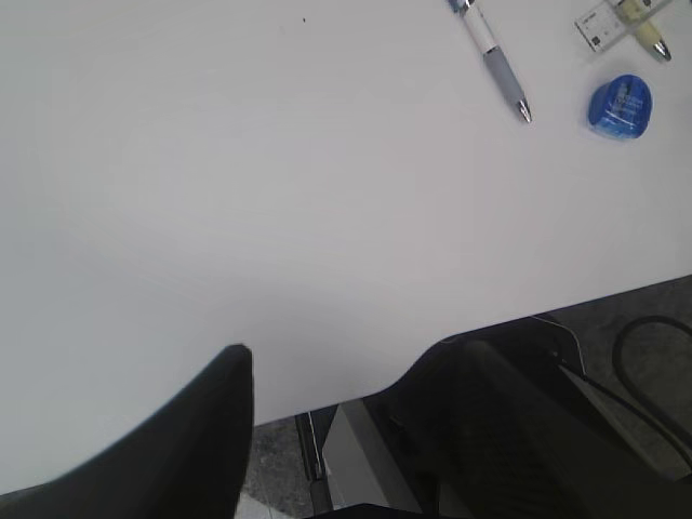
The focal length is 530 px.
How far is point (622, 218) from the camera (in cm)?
37.9
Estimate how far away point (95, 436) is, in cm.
32.7
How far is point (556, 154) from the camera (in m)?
0.373
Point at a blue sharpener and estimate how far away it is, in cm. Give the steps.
Pixel: (621, 107)
Opposite edges: (613, 136), (628, 74)
Size in the image = √((628 - 613)² + (136 - 74)²) = 64 px
Real size ≈ 4.2 cm
Distance = focal length · real size / size in the image = 530 · 4.2 / 64 = 34.8 cm
